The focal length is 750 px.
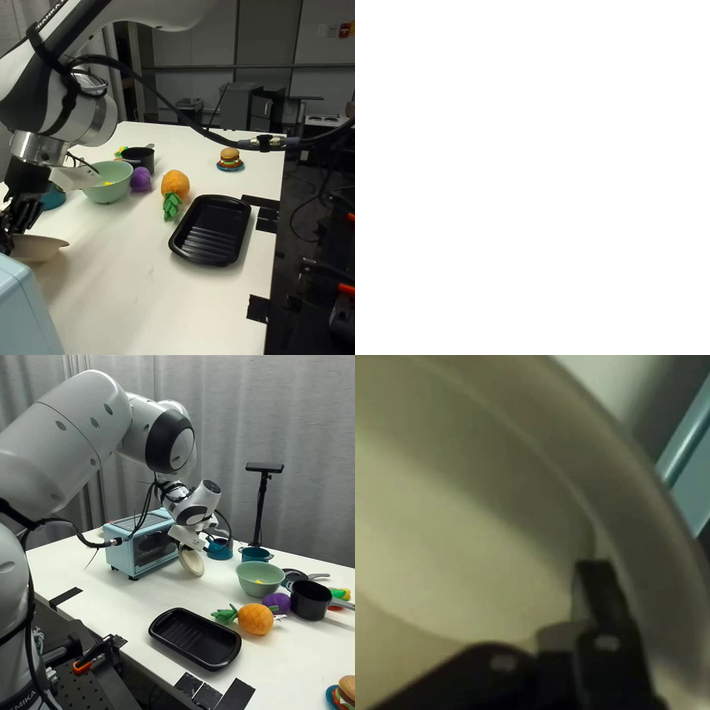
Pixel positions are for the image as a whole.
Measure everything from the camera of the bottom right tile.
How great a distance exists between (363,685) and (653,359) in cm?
14.4

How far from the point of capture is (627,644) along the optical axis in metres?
0.127

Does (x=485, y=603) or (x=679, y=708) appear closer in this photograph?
(x=679, y=708)

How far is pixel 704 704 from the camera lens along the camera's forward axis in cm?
11.6

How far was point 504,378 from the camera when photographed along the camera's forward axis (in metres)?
0.119

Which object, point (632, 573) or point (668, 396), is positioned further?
point (668, 396)

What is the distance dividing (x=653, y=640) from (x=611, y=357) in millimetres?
133

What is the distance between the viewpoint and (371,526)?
0.641 feet

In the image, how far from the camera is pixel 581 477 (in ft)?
0.415

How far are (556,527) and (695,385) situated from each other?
12.8cm

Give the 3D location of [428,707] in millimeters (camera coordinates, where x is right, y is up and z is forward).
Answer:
(-15, -25, 108)

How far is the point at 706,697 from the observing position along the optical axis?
0.115 meters

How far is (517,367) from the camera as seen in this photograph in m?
0.118

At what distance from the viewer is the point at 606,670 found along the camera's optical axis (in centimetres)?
11.6

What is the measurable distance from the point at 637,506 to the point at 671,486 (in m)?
0.120

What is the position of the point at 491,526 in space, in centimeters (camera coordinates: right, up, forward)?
(-1.0, 0.2, 18.1)

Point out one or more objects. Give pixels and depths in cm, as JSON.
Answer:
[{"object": "cream plate", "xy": [409, 485], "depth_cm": 18.3}]

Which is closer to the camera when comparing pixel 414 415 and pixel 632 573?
pixel 632 573
